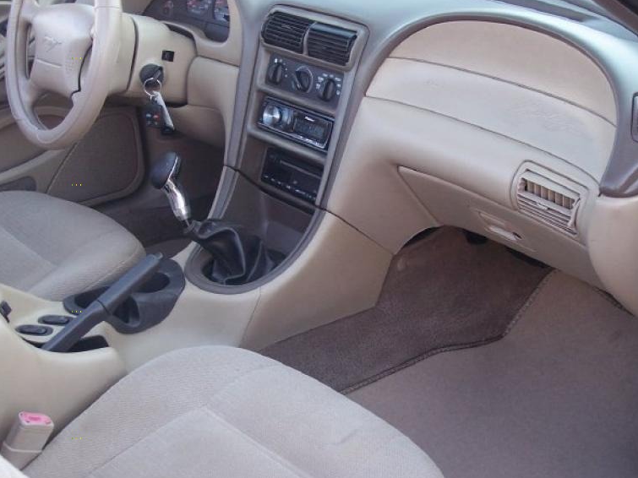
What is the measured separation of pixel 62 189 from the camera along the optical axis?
2.98 m

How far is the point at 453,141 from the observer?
1.96 meters

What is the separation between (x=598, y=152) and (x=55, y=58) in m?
1.42

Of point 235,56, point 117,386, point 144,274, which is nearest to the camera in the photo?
point 117,386

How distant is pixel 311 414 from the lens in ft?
5.15

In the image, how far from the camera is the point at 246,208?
8.52 ft

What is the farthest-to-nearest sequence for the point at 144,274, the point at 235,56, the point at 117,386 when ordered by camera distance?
the point at 235,56 → the point at 144,274 → the point at 117,386

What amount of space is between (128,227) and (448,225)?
1202mm

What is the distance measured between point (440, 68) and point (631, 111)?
20.8 inches

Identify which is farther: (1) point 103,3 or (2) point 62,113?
(2) point 62,113

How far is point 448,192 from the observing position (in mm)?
2100

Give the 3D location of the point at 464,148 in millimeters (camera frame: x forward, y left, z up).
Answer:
(1934, -313, 195)

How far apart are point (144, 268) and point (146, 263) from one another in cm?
3

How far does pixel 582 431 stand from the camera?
2.28 m

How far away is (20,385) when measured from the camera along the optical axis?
1.61 meters

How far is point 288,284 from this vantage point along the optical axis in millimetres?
2338

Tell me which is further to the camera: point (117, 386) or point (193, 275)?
point (193, 275)

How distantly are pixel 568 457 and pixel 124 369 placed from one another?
3.59ft

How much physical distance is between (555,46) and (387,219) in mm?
750

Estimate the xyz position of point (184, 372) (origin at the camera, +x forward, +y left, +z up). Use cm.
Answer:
(166, 24, -24)

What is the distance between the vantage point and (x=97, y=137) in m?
3.00

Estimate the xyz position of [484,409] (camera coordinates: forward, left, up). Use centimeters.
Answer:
(238, -43, -45)

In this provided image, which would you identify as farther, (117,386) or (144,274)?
(144,274)
